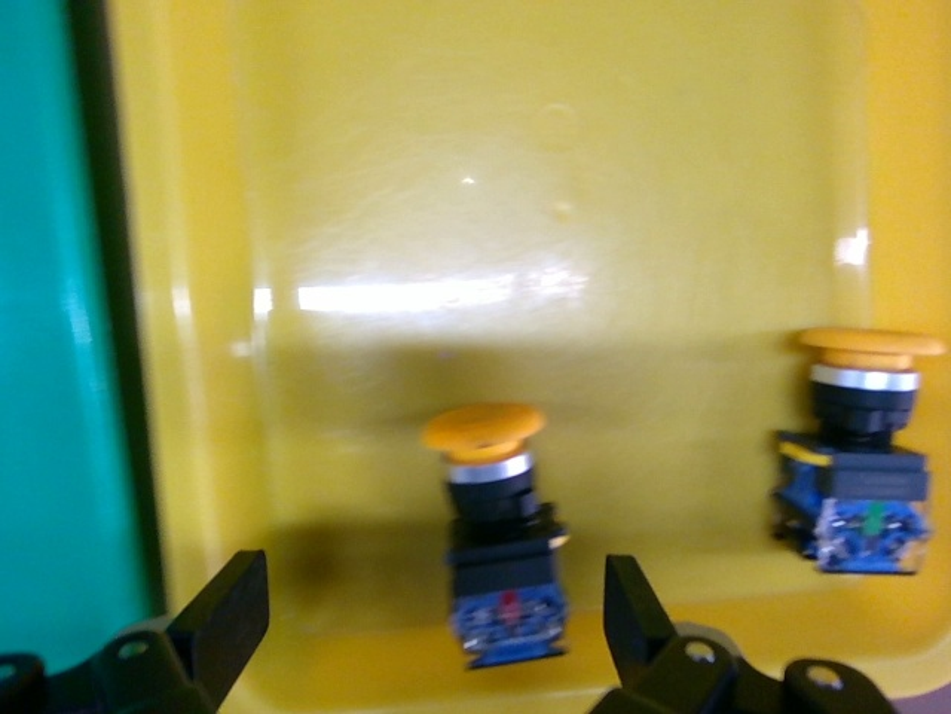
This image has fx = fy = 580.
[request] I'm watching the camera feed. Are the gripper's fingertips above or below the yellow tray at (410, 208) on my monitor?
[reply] In the image, the gripper's fingertips are below the yellow tray at (410, 208).
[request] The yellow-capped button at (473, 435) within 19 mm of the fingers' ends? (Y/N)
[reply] N.
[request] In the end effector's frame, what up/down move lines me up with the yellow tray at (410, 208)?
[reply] Move the gripper 107 mm up.
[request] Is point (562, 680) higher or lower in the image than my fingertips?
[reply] Point (562, 680) is lower in the image.
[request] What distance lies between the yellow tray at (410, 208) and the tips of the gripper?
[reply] I estimate 117 mm.
